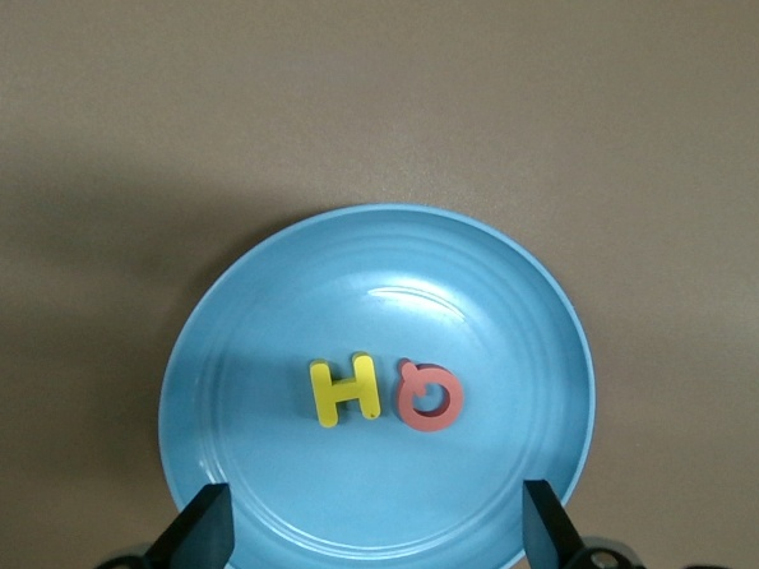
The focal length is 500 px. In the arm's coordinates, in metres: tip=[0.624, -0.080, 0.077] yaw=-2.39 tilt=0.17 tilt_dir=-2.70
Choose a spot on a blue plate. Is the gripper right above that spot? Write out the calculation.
Blue plate: pixel (378, 513)
Spot straight below the gripper: (362, 411)
Gap right in the image ≈ 0.007 m
Gap up in the image ≈ -0.057 m
Image right, in the arm's axes = (cos(yaw), sin(yaw)) = (cos(-2.39), sin(-2.39)) = (-0.731, -0.683)
Image up, in the arm's axes = (-sin(yaw), cos(yaw)) = (0.683, -0.731)
Move = gap right × image right + gap up × image up = 0.007 × (-0.731, -0.683) + (-0.057) × (0.683, -0.731) = (-0.044, 0.037) m
Goal = tip + move = (0.624, -0.080) + (-0.044, 0.037) = (0.580, -0.043) m
Distance to move = √((-0.044)² + 0.037²) = 0.057 m
Lined up (within 0.02 m)? 0.057 ≥ 0.02, so no
